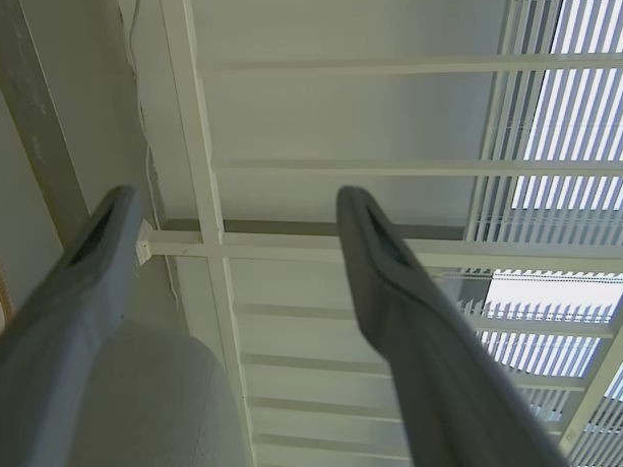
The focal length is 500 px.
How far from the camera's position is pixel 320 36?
0.974 m

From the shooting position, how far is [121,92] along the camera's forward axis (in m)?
0.894

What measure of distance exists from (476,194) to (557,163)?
15.7 cm

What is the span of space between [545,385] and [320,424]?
56.7 cm

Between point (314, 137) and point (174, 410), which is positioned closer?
point (174, 410)

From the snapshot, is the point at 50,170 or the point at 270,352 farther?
the point at 270,352

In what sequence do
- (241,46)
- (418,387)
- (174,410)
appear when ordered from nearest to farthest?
(418,387)
(174,410)
(241,46)

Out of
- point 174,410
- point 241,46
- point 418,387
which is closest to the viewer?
point 418,387

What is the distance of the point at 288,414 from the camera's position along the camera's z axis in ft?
4.715

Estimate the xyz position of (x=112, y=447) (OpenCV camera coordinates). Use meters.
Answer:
(-0.233, 0.252, 0.579)

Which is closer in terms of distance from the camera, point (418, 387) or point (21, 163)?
point (418, 387)

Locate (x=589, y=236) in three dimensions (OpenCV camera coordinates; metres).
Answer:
(0.532, 0.000, 1.071)

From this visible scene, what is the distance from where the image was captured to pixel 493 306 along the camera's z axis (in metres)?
1.199

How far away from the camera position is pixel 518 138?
3.059 feet

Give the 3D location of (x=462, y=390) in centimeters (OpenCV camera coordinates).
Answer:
(1.9, 2.1, 7.3)

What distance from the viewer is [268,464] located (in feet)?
5.163

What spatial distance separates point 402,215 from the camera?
3.970ft

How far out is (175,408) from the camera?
2.085ft

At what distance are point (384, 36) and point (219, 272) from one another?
58.5 centimetres

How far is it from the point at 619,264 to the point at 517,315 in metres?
0.247

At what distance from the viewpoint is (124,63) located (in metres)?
0.899

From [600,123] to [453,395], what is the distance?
0.974 meters

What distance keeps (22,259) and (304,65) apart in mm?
537
